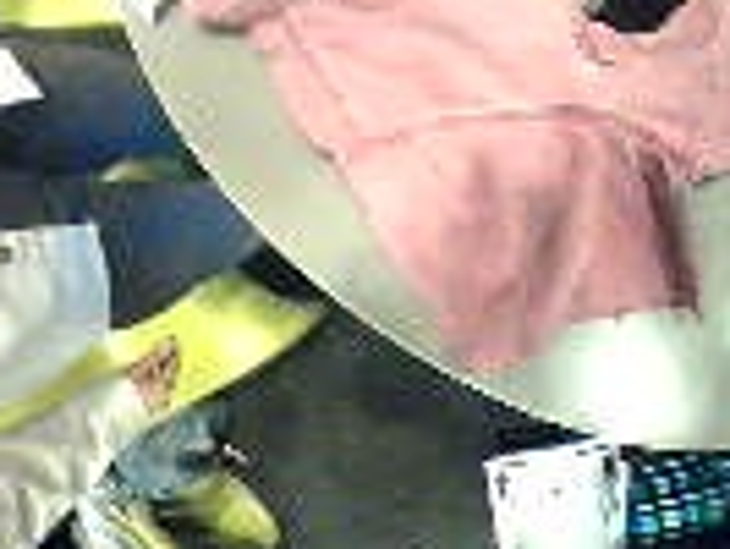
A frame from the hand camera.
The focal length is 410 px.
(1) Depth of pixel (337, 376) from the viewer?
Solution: Around 4 ft
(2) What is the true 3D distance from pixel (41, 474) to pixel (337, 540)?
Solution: Around 5 ft
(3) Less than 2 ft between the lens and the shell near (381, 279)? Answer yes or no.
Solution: Not found
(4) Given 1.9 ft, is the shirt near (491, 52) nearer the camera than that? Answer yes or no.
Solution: Yes
